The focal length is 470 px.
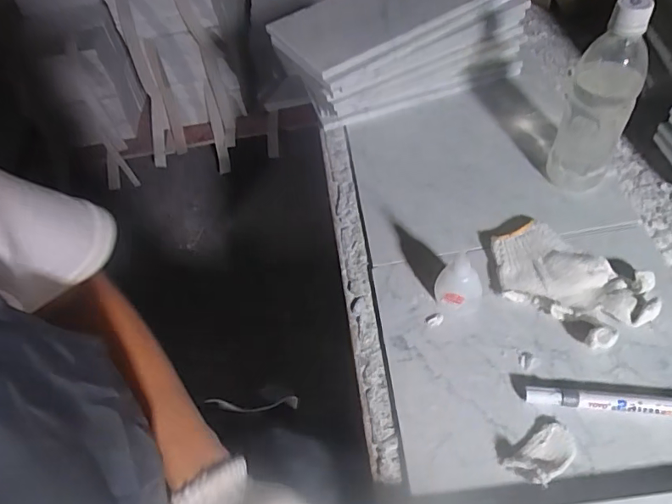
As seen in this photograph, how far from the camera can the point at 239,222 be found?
173.2cm

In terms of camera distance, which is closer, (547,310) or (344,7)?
(547,310)

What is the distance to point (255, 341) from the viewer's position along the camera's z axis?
165.8 centimetres

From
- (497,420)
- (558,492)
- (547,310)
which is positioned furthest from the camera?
(547,310)

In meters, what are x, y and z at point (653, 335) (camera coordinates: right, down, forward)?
(0.302, 0.080, 0.437)

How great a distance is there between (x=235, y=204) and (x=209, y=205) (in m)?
0.093

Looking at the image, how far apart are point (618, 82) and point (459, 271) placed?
250 mm

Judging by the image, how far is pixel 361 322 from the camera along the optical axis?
1.648ft

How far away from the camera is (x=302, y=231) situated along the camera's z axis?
1.735 m

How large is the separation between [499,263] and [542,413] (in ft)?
0.511

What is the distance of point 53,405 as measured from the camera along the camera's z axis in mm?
220

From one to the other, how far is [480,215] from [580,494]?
11.74 inches

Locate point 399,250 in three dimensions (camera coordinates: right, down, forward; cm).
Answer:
(7.2, -0.1, 53.7)

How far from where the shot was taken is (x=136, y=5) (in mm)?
1506

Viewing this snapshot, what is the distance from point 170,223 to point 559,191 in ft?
4.701

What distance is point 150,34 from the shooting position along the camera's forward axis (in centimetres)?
154.0

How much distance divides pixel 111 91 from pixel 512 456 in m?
1.721

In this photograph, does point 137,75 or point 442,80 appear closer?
point 442,80

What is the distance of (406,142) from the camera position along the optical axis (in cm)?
64.1

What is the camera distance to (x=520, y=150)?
1.990 feet

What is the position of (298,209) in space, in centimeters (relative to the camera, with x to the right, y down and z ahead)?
(-13.6, -15.7, 174.3)

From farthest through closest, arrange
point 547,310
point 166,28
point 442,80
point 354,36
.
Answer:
point 166,28, point 442,80, point 354,36, point 547,310

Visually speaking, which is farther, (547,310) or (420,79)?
(420,79)
